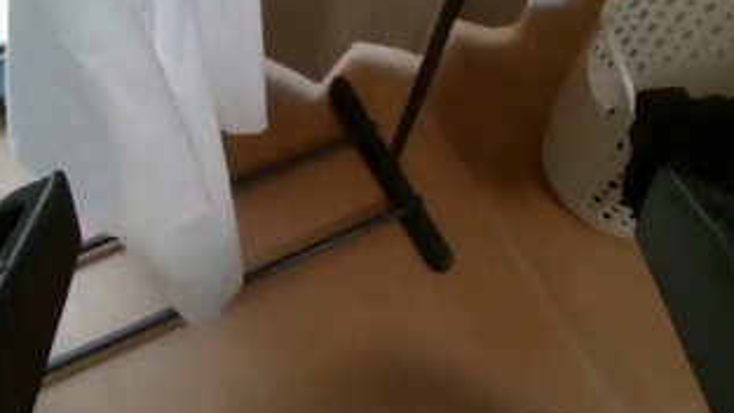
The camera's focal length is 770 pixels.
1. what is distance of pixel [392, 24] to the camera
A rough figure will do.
approx. 142cm
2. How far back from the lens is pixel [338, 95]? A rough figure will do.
approx. 142cm
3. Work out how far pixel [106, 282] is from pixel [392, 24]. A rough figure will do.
approx. 69cm
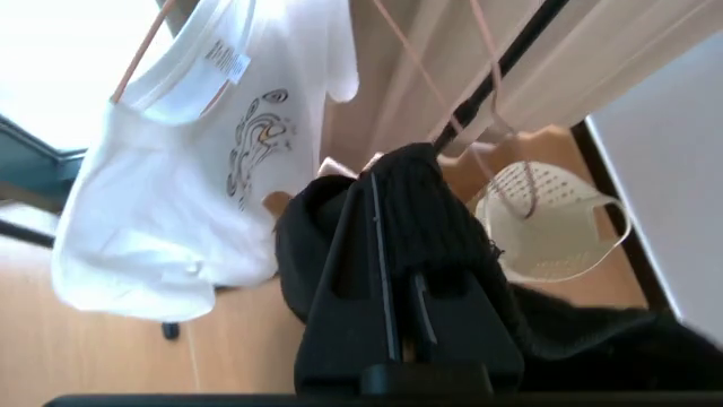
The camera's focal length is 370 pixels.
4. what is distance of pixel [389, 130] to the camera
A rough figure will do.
approx. 122cm
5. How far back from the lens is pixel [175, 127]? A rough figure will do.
approx. 31cm
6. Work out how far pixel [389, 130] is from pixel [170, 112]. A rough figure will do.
approx. 97cm
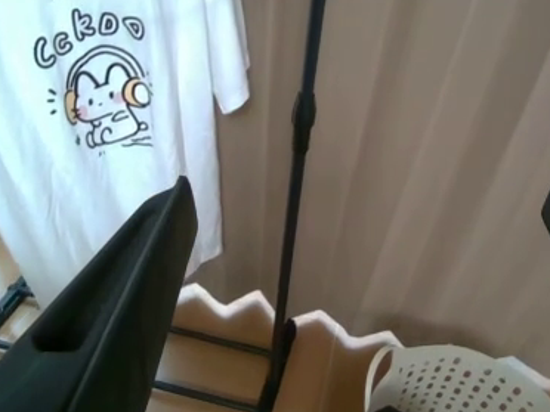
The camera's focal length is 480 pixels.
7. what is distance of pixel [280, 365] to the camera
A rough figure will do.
approx. 118cm
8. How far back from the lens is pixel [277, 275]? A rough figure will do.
approx. 134cm
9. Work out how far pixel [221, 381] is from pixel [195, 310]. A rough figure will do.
approx. 24cm
